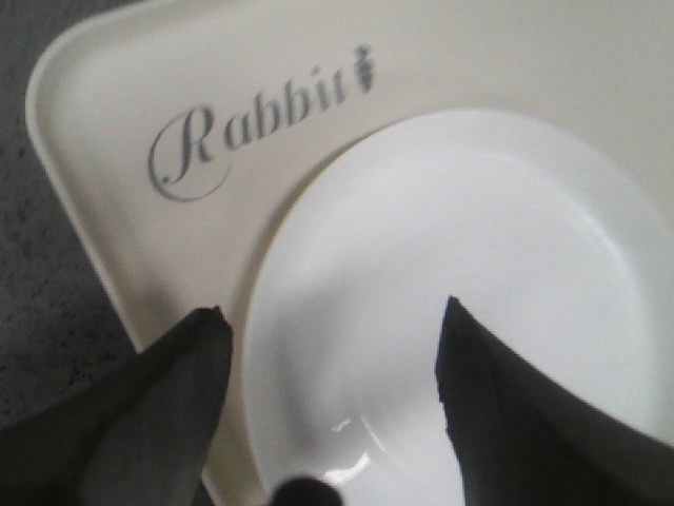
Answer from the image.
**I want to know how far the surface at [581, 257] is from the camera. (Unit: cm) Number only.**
21.9

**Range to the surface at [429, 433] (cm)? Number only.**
18.7

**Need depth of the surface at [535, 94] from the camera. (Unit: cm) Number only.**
23.8

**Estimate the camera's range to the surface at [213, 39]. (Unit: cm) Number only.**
20.0

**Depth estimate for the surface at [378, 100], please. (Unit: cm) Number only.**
21.3

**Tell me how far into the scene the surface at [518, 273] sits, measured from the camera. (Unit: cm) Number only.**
21.1

